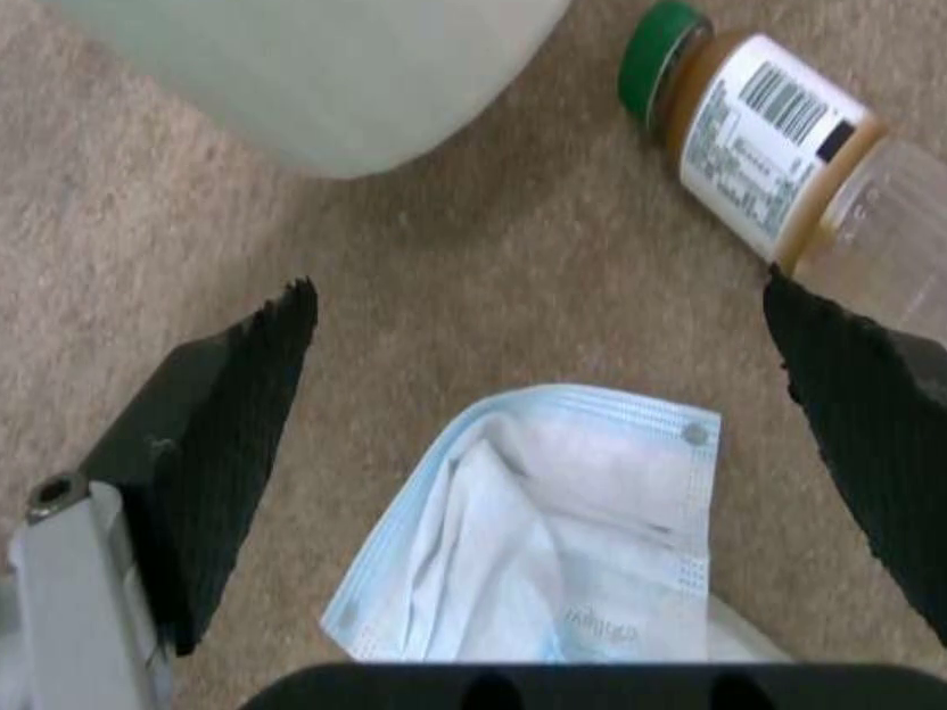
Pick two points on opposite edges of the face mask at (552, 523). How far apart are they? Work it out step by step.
Physical span ≈ 11.8 cm
Endpoints: (379, 522), (706, 524)
Span in the image = √((706 - 379)² + (524 - 522)²) = 327 px
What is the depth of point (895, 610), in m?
0.183
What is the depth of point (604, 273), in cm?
24.4
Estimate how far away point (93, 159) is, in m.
0.355
